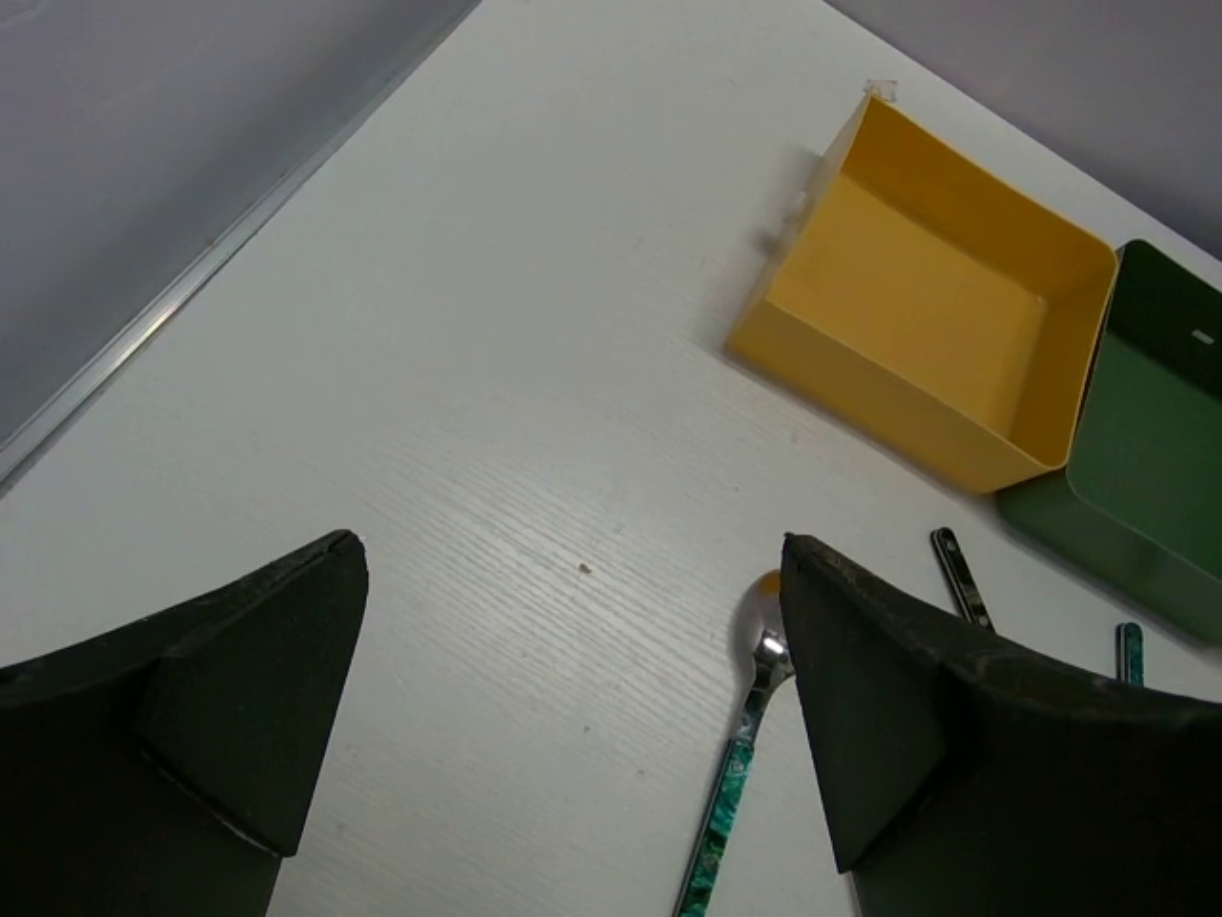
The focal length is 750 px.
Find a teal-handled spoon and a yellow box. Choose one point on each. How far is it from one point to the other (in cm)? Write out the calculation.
Teal-handled spoon: pixel (770, 658), depth ≈ 39.5 cm
Yellow box: pixel (930, 304), depth ≈ 50.7 cm
Difference in the image plane ≈ 25.1 cm
Depth difference = 50.7 - 39.5 = 11.2 cm
Total distance = √(difference in the image plane² + depth difference²) = √(25.1² + 11.2²) = 27.5 cm
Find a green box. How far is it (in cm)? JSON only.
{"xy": [1169, 373], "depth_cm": 53.8}
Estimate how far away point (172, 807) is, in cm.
8.4
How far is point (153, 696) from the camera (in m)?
0.080
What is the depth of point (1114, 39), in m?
0.529
